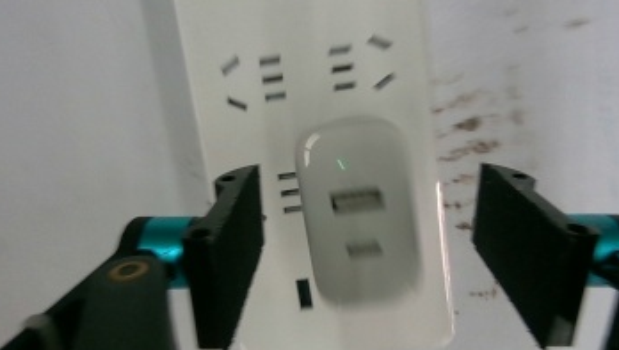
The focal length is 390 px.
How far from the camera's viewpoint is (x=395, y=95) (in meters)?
0.129

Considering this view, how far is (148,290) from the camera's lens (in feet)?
0.203

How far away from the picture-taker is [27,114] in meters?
0.173

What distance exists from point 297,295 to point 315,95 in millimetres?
77

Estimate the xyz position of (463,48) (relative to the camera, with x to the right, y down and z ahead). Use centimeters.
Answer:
(6.4, -5.3, 15.7)

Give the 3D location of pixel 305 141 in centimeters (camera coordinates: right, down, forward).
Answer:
(-0.1, -1.2, 13.4)

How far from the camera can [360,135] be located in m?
0.133

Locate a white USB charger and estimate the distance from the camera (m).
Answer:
[358, 206], 0.140 m

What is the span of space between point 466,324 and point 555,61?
12.2 centimetres

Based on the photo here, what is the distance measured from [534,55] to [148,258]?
16.3cm

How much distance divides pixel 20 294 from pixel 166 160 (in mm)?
100

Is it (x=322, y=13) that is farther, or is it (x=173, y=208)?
(x=173, y=208)

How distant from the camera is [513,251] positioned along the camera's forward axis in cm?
8.7

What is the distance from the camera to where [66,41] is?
0.166 metres

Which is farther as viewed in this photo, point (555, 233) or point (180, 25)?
point (180, 25)

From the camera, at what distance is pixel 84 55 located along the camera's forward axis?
16.7 cm

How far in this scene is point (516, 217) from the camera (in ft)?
0.279
